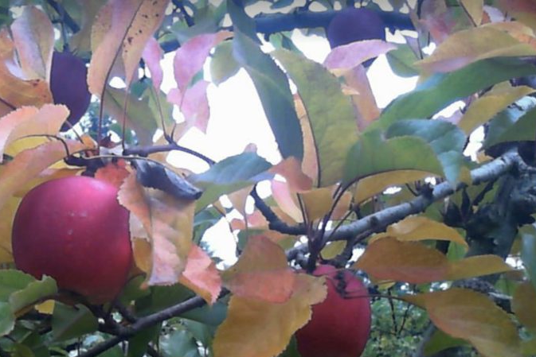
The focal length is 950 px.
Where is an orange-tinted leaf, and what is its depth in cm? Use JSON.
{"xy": [421, 263], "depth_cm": 58.4}
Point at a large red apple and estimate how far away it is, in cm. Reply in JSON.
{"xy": [75, 236], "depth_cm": 51.3}
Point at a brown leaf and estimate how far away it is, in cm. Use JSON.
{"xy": [263, 326], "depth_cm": 52.9}
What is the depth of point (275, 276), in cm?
52.8
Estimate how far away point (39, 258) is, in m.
0.521
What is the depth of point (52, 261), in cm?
51.7
